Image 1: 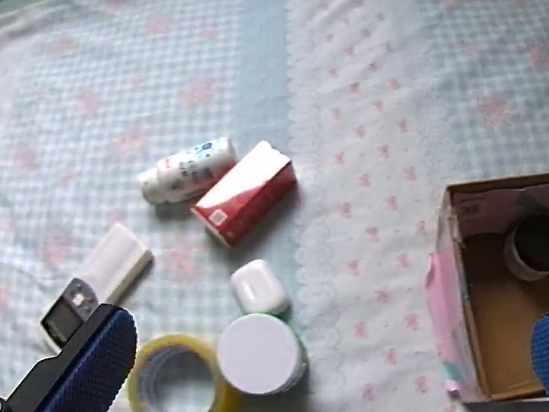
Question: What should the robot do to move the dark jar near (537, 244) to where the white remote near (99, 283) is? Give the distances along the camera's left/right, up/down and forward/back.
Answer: 429 millimetres to the left, then 50 millimetres down, then 42 millimetres forward

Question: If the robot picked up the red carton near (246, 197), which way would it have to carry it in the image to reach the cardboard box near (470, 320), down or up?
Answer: Down

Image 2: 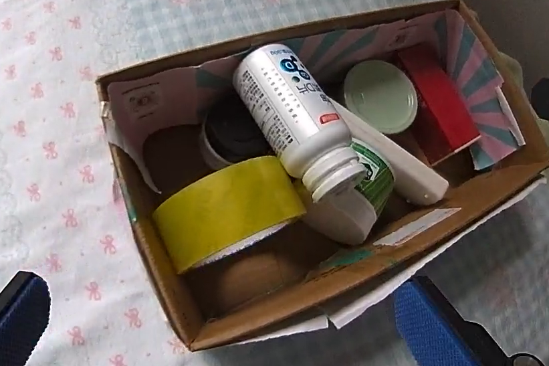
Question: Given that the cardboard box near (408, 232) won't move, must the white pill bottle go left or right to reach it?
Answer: Right

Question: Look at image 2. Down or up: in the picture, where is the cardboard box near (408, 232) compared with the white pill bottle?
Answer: Down

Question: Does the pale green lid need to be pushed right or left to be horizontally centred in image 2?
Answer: Left

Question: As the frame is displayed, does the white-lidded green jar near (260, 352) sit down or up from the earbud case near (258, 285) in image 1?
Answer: Down

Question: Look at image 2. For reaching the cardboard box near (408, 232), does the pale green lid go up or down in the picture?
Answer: Down

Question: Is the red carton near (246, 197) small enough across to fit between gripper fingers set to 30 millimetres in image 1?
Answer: Nope

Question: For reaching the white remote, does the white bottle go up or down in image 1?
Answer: Down

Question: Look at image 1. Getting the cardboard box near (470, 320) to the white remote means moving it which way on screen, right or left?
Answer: Left

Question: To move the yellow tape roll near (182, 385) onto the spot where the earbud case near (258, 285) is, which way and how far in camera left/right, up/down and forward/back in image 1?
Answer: 73 millimetres to the right, then 96 millimetres up, then 32 millimetres forward

